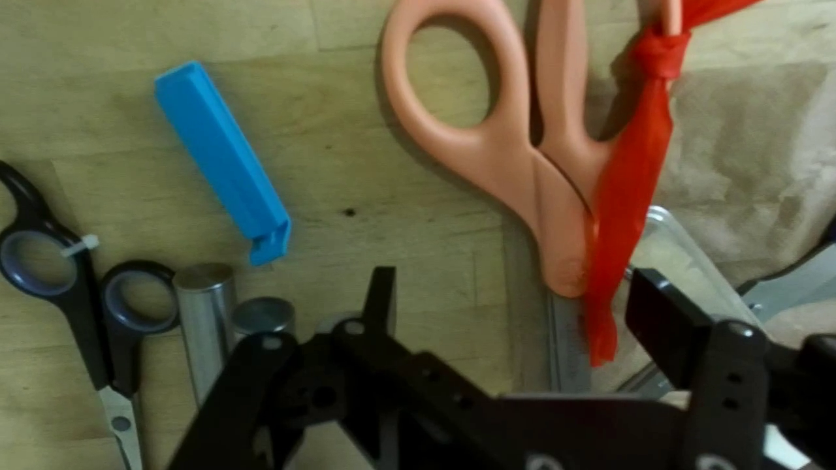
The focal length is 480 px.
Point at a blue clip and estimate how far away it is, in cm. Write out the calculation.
Position in the image: (222, 164)
Endpoints: (172, 69), (281, 256)
Span in pixels = sqrt((281 - 172)^2 + (256 - 69)^2) = 216 px
Physical span ≈ 6.2 cm
Distance from the camera = focal length * physical span / span in pixels = 480 * 6.2 / 216 = 13.8 cm
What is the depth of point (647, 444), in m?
0.08
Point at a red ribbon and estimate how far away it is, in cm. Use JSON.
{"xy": [629, 170], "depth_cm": 14.3}
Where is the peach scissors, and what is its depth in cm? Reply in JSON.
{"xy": [516, 177], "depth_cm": 15.0}
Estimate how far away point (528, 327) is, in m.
0.18
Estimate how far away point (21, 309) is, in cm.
17.4
